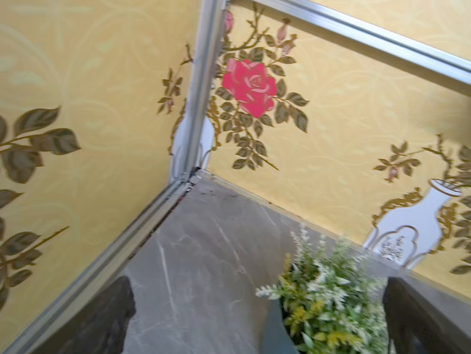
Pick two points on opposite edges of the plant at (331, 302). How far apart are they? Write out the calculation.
True size ≈ 9.9 cm
Edges: (289, 331), (369, 278)
Size in the image = √((369 - 289)² + (331 - 278)²) = 96 px
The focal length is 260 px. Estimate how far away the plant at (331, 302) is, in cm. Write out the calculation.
Distance = focal length × true size / size in the image = 260 × 9.9 / 96 = 26.8 cm
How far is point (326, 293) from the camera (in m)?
0.26
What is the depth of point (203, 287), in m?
0.41
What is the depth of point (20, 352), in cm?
30.8
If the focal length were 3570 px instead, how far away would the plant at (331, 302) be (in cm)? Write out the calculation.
Distance = focal length × true size / size in the image = 3570 × 9.9 / 96 = 368.2 cm
